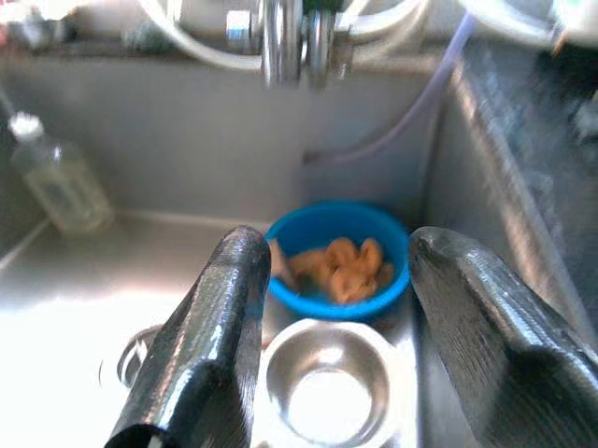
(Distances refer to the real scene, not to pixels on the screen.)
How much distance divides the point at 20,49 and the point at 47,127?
0.310 feet

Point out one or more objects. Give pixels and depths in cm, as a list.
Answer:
- small steel bowl (327, 381): 34.5 cm

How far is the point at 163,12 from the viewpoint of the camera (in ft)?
1.153

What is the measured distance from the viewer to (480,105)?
249mm

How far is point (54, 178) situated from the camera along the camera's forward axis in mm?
453

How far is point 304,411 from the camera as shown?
1.085ft

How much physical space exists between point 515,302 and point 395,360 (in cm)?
30.5

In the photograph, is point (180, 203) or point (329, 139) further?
point (180, 203)

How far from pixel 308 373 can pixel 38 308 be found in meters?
0.325

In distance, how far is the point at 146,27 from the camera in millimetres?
380

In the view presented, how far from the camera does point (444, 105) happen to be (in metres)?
0.330

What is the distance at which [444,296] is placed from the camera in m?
0.080

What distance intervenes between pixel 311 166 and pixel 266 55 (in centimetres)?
23.0

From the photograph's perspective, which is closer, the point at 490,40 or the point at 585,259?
the point at 585,259

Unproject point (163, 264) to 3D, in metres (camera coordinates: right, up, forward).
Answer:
(-0.175, -0.058, 0.472)

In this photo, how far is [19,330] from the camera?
408 mm

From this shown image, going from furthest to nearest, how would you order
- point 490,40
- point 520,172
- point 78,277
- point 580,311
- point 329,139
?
point 78,277 > point 329,139 > point 490,40 > point 520,172 > point 580,311

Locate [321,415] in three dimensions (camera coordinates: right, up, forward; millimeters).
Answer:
(18, -174, 327)
